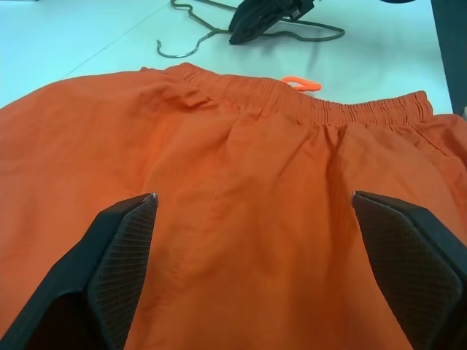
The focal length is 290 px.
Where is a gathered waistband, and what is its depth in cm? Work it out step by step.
Position in the image: (265, 92)
Opposite edges: (197, 86), (432, 115)
Apparent size = sqrt((432 - 197)^2 + (115 - 86)^2) = 237 px
Physical size ≈ 17.8 cm
Depth = focal length * physical size / apparent size = 290 * 17.8 / 237 = 21.8 cm
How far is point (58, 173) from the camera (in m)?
0.188
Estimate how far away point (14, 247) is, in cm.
15.9
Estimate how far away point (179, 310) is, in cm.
13.5
